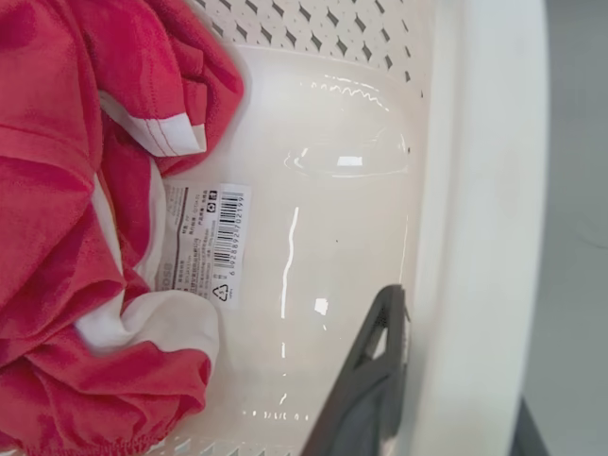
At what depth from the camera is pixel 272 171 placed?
213 millimetres

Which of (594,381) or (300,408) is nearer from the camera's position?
(594,381)

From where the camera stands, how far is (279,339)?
0.21 metres

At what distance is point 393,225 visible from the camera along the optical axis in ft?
0.64

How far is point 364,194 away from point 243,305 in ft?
0.24

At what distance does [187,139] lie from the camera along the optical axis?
203mm

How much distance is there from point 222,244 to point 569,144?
15.8 cm

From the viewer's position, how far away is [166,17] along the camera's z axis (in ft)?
0.62

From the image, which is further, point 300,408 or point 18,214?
point 300,408

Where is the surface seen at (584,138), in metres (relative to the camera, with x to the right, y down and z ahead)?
(0.117, -0.038, 0.173)

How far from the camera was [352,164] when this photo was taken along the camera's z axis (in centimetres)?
20.1

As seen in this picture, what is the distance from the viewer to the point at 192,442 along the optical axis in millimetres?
201

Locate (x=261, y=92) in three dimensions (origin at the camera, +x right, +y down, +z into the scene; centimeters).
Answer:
(-1.8, -6.1, 21.3)

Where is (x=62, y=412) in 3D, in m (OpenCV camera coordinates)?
(-0.081, 0.063, 0.179)

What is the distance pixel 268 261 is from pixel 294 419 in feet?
0.22

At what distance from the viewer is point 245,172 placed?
0.710 ft

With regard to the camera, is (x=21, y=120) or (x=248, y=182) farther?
(x=248, y=182)

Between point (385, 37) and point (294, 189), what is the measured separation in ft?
0.25

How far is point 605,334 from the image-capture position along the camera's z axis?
0.550ft

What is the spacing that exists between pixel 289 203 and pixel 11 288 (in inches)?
3.94

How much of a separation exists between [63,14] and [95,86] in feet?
0.08
